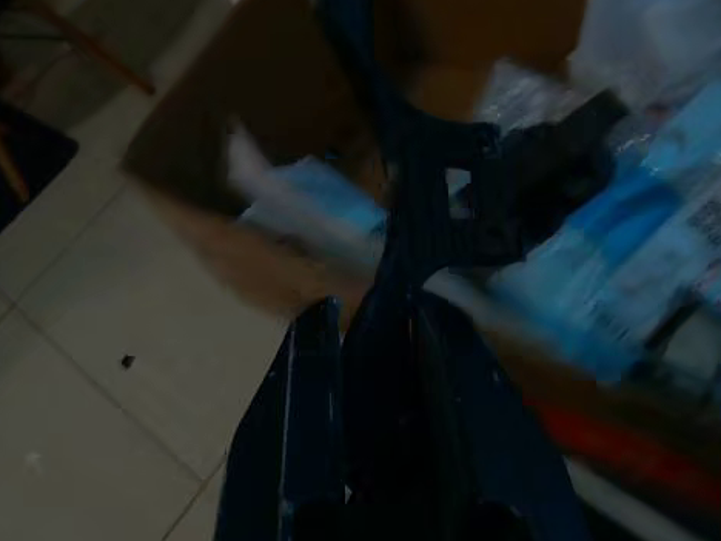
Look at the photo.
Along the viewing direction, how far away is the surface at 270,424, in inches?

3 in.

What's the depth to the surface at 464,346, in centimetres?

9 cm.

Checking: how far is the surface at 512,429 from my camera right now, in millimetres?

77 mm.

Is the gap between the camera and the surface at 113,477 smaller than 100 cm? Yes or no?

Yes.

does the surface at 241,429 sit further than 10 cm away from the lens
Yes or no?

No.

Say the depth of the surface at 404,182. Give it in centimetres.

12 cm.

